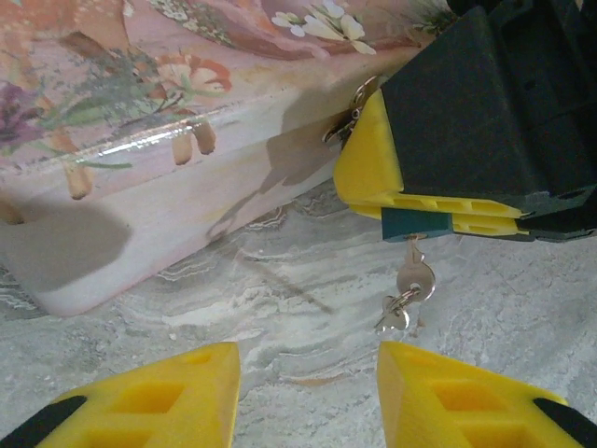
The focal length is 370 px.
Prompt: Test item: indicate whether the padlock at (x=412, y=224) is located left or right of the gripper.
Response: Confirmed: right.

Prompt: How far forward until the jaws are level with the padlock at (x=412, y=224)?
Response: Around 4 cm forward.

